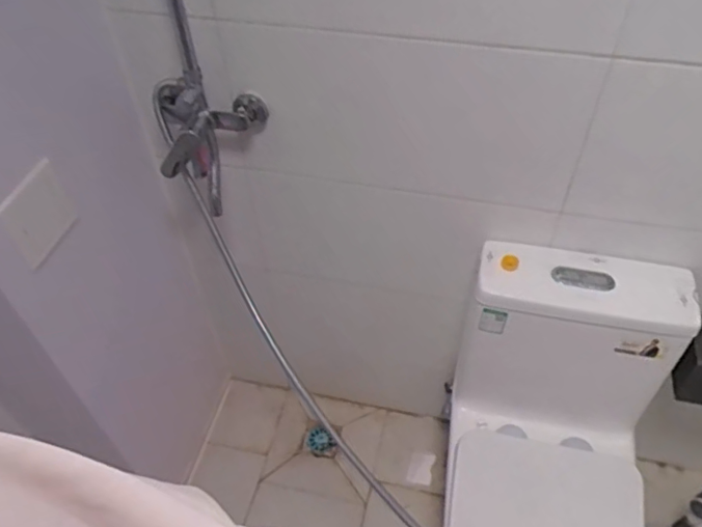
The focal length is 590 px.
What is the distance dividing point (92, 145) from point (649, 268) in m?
1.087

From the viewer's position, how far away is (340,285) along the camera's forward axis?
4.471 ft

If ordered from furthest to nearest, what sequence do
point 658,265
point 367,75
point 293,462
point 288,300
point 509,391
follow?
point 293,462, point 288,300, point 509,391, point 658,265, point 367,75

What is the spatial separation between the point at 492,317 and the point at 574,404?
29.1 centimetres

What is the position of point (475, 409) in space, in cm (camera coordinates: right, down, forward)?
(27.4, 32.3, 130.2)

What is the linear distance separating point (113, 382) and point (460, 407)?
2.736ft

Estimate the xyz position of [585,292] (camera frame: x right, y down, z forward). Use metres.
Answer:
(0.415, 0.051, 1.045)

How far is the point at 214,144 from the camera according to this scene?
3.334ft

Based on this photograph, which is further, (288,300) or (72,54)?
(288,300)

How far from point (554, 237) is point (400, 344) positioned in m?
0.554

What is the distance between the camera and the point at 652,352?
41.52 inches

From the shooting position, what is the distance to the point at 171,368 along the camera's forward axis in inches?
57.46

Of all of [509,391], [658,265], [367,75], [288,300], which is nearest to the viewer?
[367,75]

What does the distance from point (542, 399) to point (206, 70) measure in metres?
0.899

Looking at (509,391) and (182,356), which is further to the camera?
(182,356)

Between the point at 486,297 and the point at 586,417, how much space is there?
0.388 m

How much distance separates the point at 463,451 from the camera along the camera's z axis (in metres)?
1.250

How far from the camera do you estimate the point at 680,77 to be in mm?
844

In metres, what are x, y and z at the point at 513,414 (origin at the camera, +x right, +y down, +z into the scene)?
(0.346, 0.321, 1.253)

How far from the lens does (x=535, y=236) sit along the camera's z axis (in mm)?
1102

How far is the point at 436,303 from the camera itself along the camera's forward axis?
135.4cm

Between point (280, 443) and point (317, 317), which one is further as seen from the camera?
point (280, 443)

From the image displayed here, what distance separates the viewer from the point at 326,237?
122.8 cm
